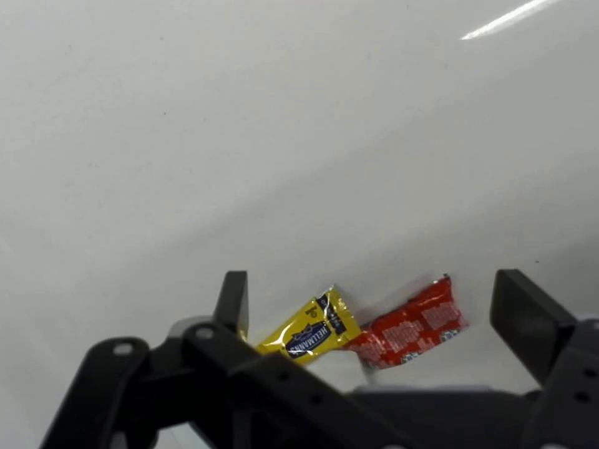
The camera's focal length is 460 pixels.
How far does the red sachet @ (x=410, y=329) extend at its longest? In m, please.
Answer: 0.057 metres
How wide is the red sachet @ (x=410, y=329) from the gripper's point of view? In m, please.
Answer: 0.027 metres
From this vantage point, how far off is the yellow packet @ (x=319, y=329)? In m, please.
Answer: 0.241 metres
